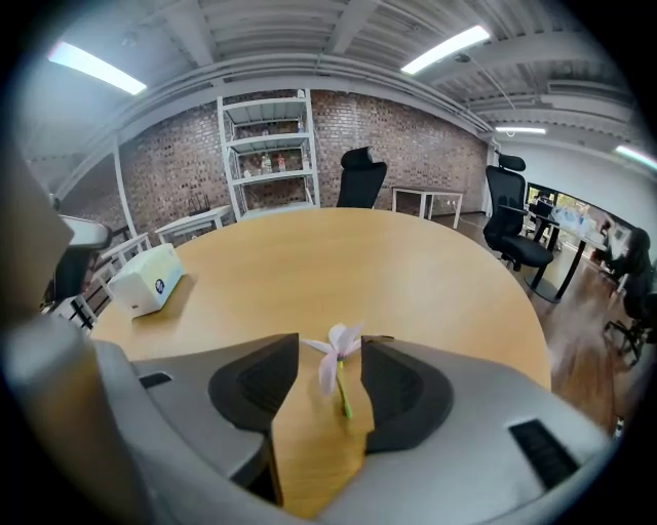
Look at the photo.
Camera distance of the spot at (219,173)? 175cm.
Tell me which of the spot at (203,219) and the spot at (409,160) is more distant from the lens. The spot at (409,160).
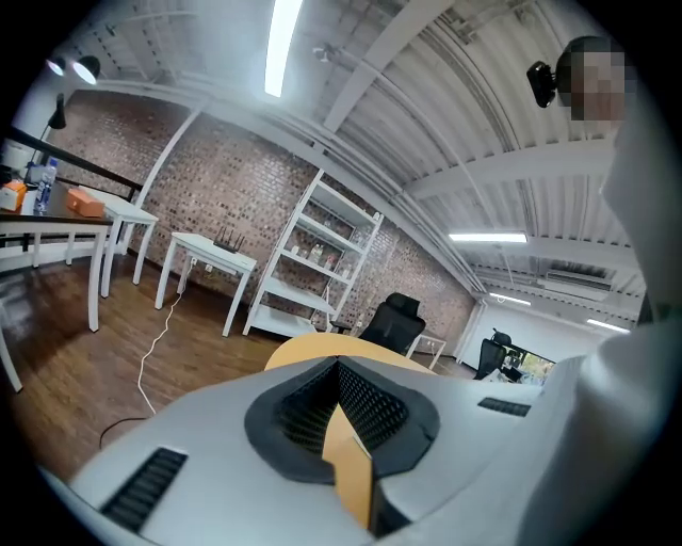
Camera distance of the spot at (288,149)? 192cm.
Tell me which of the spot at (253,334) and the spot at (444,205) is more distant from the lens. The spot at (444,205).
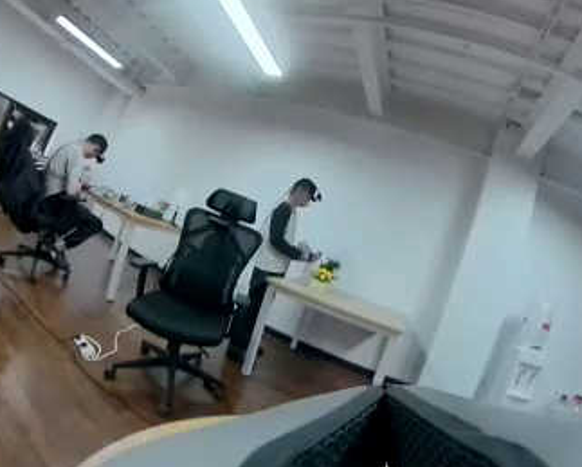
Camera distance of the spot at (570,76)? 88cm.
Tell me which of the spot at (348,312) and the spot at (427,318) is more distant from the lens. The spot at (427,318).
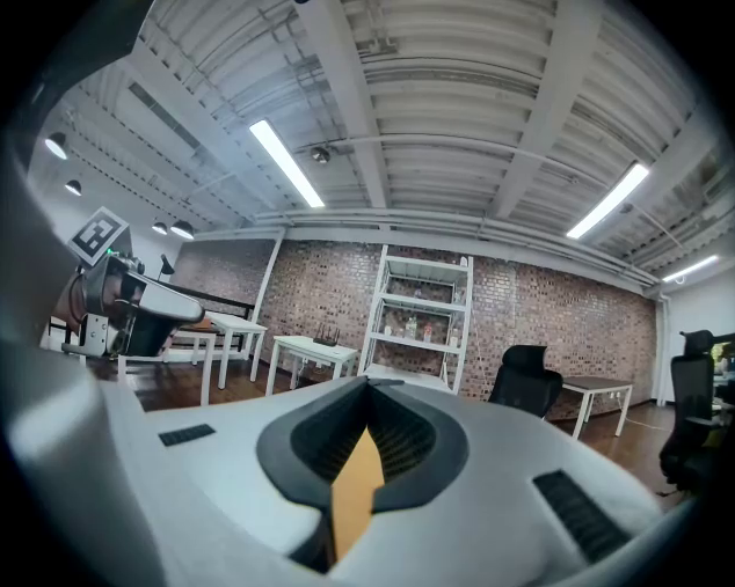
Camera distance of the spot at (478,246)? 225cm.
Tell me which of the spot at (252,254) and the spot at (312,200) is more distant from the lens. The spot at (252,254).
